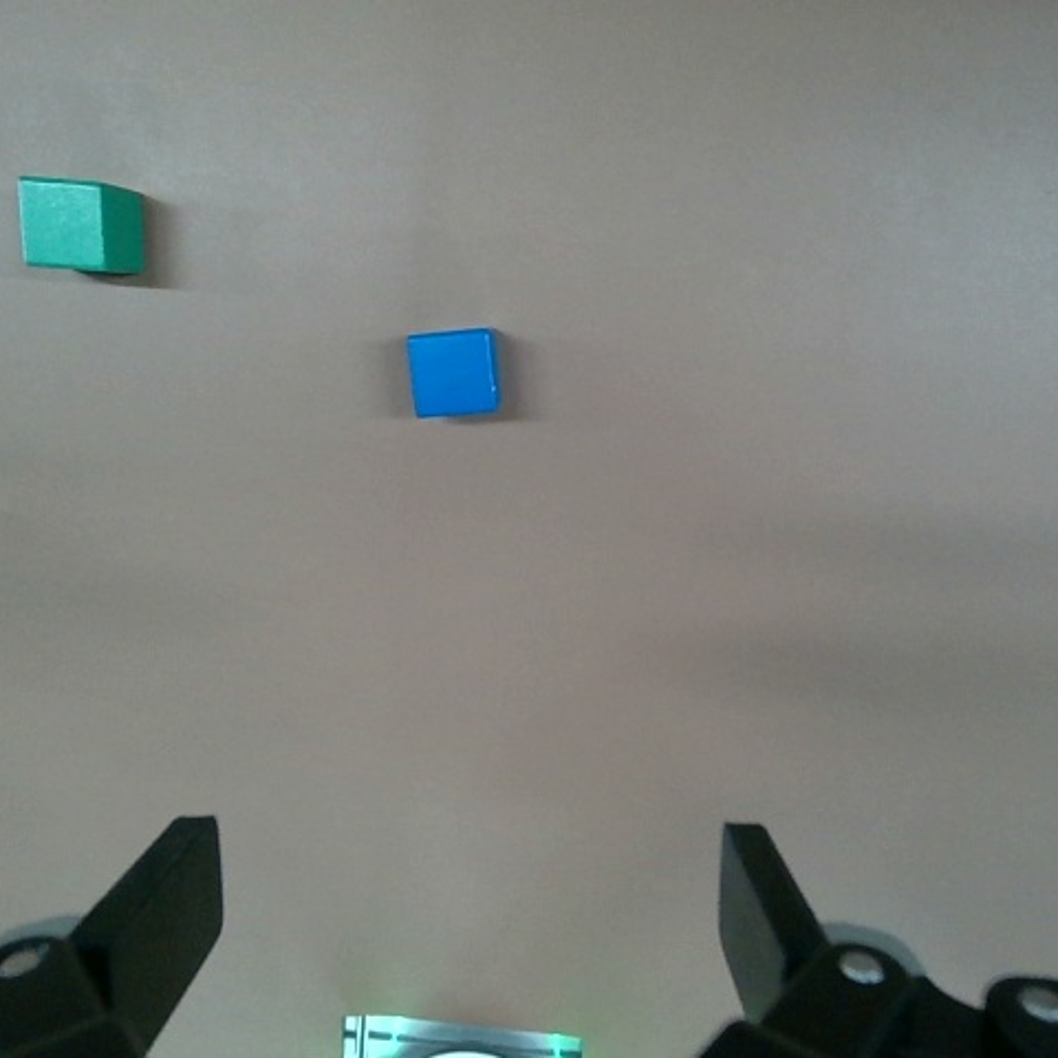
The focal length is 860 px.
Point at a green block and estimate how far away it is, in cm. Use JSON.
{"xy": [80, 228], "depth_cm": 48.8}
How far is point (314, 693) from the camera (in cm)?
61.5
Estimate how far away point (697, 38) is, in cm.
50.2
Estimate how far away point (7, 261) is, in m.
0.54
